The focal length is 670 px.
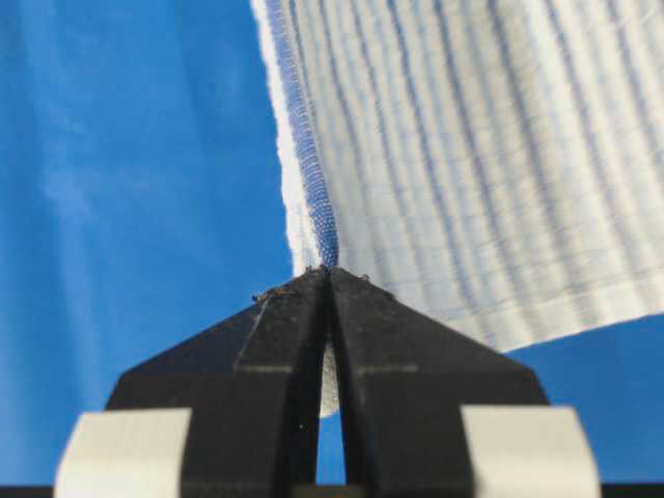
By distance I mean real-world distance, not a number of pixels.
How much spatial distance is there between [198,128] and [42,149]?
7.4 centimetres

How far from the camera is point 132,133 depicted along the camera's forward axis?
12.38 inches

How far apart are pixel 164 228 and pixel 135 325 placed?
0.045 meters

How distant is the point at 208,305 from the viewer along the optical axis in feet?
0.990

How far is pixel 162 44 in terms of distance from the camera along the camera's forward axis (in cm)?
32.1

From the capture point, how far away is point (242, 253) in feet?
1.000

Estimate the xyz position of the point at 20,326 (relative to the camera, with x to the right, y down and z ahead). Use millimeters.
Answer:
(-138, 30, 302)

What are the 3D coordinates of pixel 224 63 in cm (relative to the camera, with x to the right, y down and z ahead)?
(-4.9, -9.2, 31.9)

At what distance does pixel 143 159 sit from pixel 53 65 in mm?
65

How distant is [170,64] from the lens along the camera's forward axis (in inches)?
12.56

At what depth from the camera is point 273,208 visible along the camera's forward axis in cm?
30.8

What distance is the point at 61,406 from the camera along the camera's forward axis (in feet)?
0.973

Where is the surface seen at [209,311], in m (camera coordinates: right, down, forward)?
(-0.053, 0.024, 0.301)

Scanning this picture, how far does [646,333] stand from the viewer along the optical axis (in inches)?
11.56

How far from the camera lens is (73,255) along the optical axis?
0.307 m

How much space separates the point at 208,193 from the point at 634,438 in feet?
0.709

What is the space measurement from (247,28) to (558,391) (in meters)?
0.219
